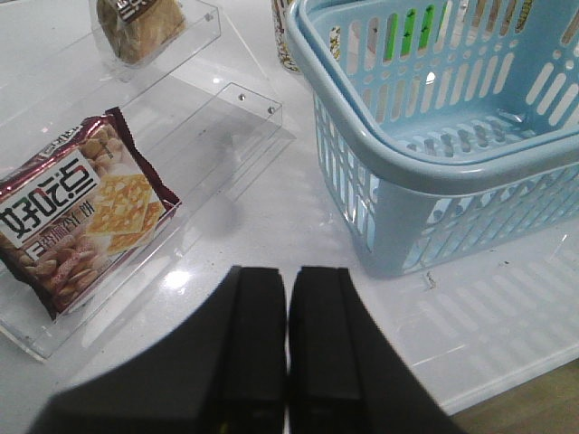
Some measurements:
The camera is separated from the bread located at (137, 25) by 406 millimetres.
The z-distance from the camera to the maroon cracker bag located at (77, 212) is 360 millimetres.
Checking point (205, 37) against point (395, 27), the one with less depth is point (395, 27).
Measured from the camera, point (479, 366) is 361 millimetres away.
